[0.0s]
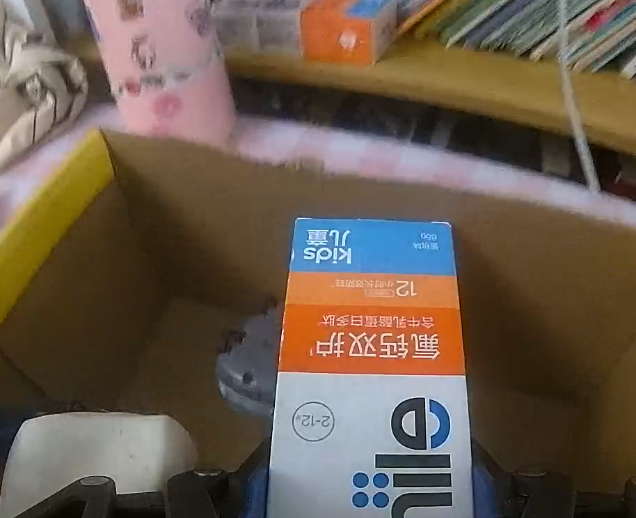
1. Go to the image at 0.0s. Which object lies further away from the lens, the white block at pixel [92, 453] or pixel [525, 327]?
pixel [525, 327]
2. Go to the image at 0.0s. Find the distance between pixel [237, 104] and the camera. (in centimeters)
about 43.4 centimetres
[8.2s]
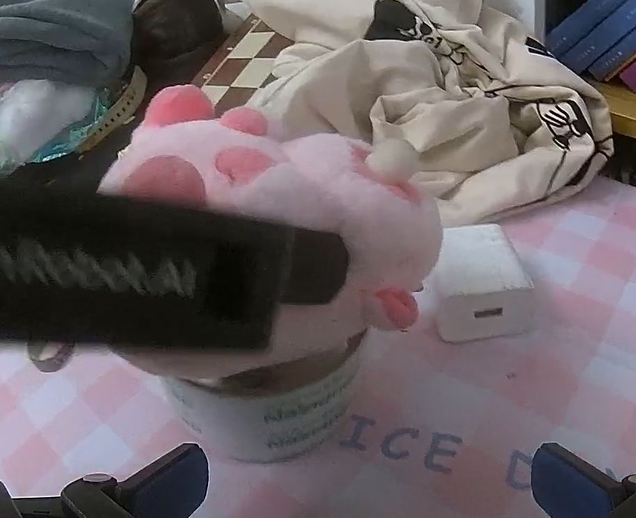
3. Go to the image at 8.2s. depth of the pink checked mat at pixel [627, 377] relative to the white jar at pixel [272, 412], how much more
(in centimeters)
about 2.5 centimetres
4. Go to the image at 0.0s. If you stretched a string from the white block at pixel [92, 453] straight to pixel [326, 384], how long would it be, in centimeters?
about 6.7 centimetres
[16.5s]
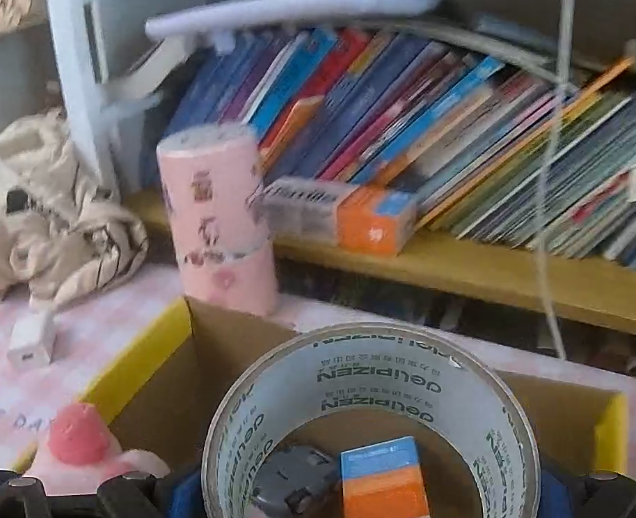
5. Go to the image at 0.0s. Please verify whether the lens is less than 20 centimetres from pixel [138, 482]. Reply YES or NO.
YES
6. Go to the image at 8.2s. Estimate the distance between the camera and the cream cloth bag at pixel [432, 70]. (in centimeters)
about 30.5 centimetres
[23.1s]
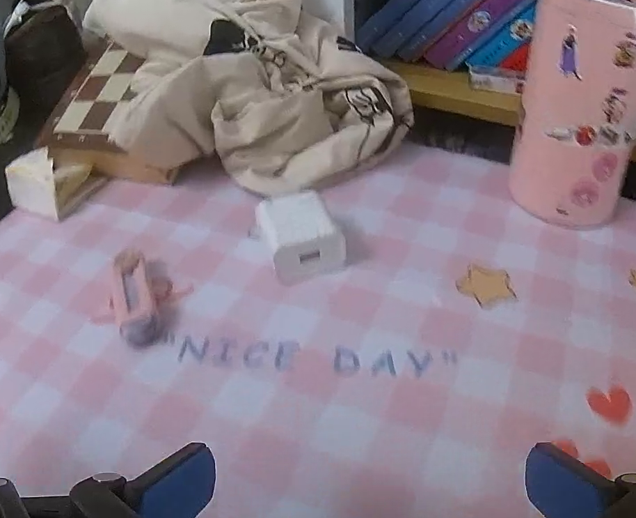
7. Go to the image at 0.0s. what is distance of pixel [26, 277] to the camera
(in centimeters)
about 18.9 centimetres
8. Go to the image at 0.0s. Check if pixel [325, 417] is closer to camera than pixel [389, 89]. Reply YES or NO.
YES
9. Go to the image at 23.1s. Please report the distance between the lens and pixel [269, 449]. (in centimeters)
about 22.5 centimetres
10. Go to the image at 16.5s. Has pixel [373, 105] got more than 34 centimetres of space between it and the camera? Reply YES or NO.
YES
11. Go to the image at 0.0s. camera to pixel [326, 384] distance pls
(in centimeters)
about 12.4 centimetres
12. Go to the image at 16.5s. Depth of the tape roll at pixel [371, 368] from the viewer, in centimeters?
about 13.7 centimetres
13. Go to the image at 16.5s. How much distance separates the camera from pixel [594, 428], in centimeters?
about 20.9 centimetres
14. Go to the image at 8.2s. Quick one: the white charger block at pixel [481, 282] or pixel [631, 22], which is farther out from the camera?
pixel [631, 22]
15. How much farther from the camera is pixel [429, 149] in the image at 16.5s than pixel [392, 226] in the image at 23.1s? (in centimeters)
11.6 centimetres
